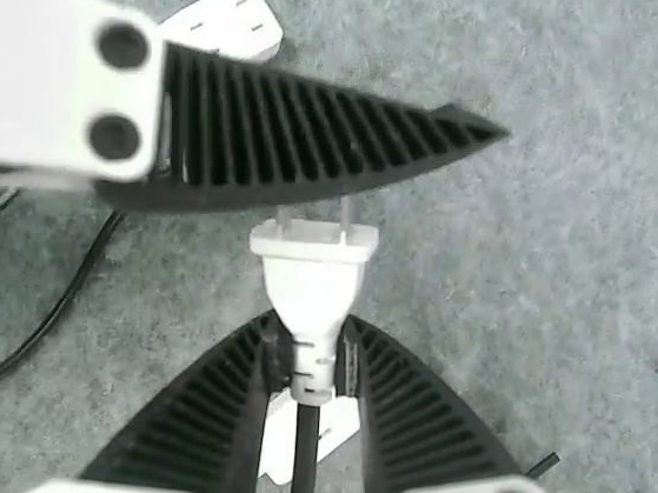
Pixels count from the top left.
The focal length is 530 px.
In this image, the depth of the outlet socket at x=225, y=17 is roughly 22.8 cm.
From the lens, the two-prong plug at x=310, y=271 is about 11.4 cm away.
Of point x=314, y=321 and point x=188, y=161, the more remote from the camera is point x=314, y=321.
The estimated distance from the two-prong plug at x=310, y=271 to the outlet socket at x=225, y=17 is 15.9 cm.
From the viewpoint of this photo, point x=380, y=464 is 8.7 cm away.
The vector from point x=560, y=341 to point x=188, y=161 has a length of 25.3 cm.
